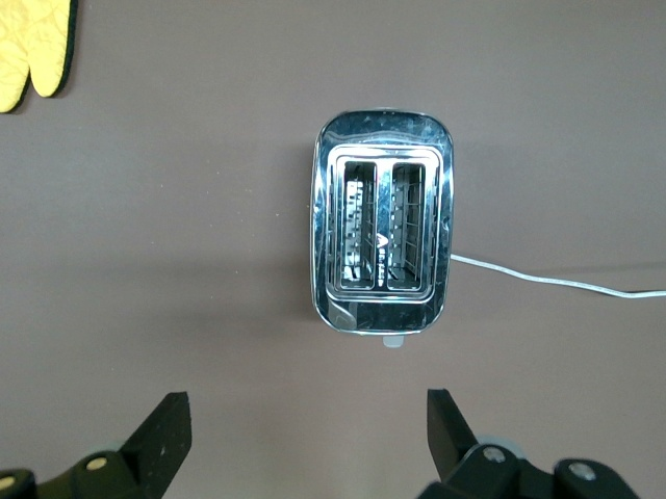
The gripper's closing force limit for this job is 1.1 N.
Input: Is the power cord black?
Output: No, the cord is white.
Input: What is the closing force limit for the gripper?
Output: The closing force limit is 1.1 N.
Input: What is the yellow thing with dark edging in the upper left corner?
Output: It looks like part of an oven mitt.
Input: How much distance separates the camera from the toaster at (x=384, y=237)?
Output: The camera is 0.442 meters from the toaster at (x=384, y=237).
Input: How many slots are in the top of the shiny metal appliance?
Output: Two slots.
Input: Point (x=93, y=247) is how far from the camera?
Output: I'd estimate 0.632 meters.
